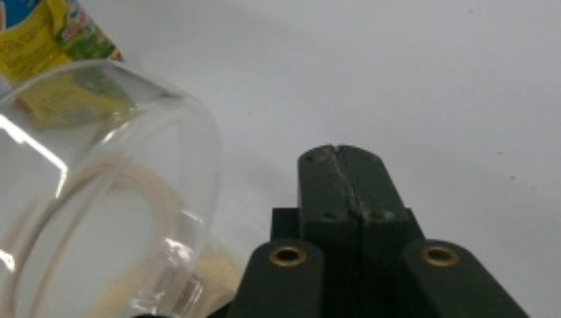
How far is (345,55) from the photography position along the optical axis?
0.315m

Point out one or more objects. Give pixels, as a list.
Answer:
- lid (48, 225)

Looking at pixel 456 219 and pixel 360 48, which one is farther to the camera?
pixel 360 48

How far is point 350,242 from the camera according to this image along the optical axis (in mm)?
81

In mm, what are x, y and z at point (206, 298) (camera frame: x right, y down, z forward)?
(-39, 75, 245)

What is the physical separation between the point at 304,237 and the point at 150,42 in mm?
348

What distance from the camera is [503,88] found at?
0.262 meters

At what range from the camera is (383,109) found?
0.280 m

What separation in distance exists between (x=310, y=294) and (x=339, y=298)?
0.067 feet

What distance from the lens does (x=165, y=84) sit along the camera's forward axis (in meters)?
0.341

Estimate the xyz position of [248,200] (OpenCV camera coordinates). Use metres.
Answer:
(-0.019, 0.025, 0.272)

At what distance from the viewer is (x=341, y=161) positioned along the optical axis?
0.359 ft

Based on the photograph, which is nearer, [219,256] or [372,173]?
[372,173]

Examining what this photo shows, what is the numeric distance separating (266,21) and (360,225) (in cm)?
30.6

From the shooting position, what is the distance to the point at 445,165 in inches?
9.69

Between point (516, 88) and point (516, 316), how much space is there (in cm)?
23.9

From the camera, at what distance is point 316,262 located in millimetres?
71
